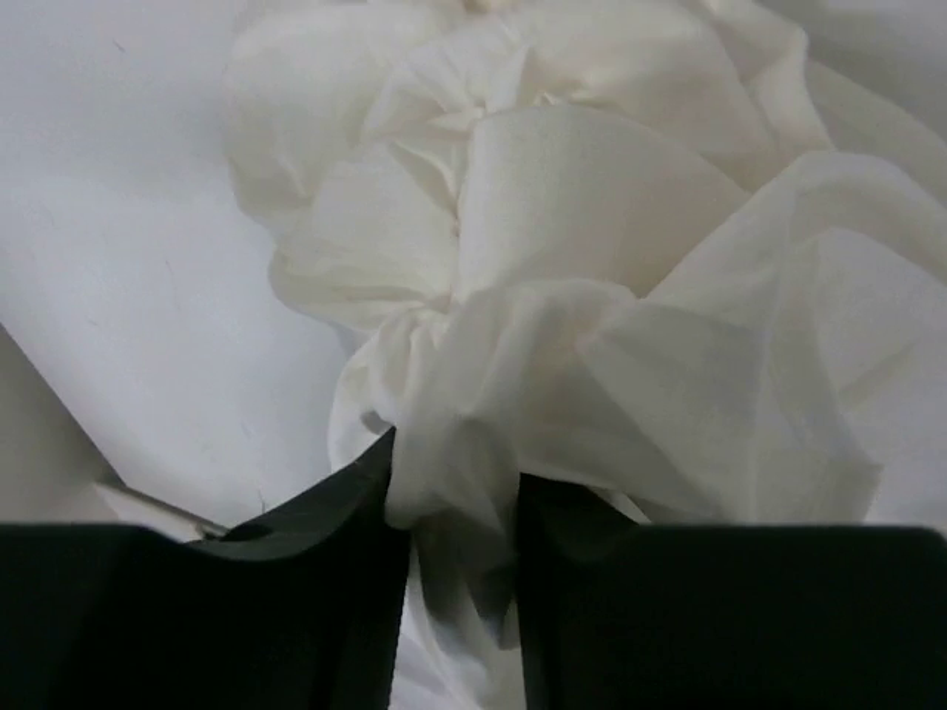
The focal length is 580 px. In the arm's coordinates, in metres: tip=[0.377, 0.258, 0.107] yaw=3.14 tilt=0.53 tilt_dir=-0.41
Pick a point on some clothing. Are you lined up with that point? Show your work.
Clothing: pixel (592, 222)
Going straight down, the gripper lands at: (587, 270)
Error right in the picture ~ 0.019 m
Error up in the picture ~ 0.049 m
Picture right, in the arm's axes = (cos(yaw), sin(yaw)) = (cos(3.14), sin(3.14)) = (-1.000, 0.002)
Picture up, in the arm's axes = (-sin(yaw), cos(yaw)) = (-0.002, -1.000)
Move = error right * picture right + error up * picture up = 0.019 * (-1.000, 0.002) + 0.049 * (-0.002, -1.000) = (-0.019, -0.049) m
New position = tip + move = (0.377, 0.258) + (-0.019, -0.049) = (0.358, 0.209) m
Length of the move = sqrt((-0.019)**2 + (-0.049)**2) = 0.053 m
Lined up (within 0.02 m)? 0.053 >= 0.02, so no
